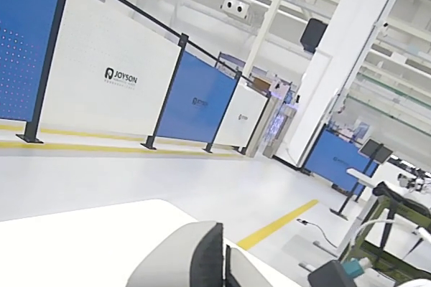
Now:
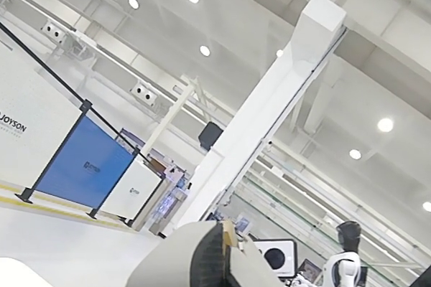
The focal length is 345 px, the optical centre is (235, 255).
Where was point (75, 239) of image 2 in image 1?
[197, 175]
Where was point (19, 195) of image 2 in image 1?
[144, 144]
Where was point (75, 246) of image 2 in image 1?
[200, 181]
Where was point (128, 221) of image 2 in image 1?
[242, 149]
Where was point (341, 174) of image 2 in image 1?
out of view
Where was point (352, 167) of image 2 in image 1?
out of view
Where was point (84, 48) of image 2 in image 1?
out of view
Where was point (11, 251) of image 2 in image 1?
[150, 194]
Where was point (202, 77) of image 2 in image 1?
out of view
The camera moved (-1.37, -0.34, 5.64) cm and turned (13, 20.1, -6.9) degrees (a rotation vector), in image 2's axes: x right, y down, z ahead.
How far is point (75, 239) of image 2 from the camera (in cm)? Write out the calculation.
Same point in image 1: (197, 175)
Lens distortion: small
Without the rotation = (197, 175) rotated by (-13, -20.1, 6.9) degrees = (73, 239)
Shift in x = 73 - 75 = -2 px, too small to triangulate
Estimated depth ≈ 330.9 cm
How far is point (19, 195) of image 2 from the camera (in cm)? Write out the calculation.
Same point in image 1: (144, 144)
Lens distortion: small
Without the rotation = (144, 144) rotated by (-13, -20.1, 6.9) degrees = (16, 197)
Shift in x = 16 - 19 = -3 px, too small to triangulate
Estimated depth ≈ 320.8 cm
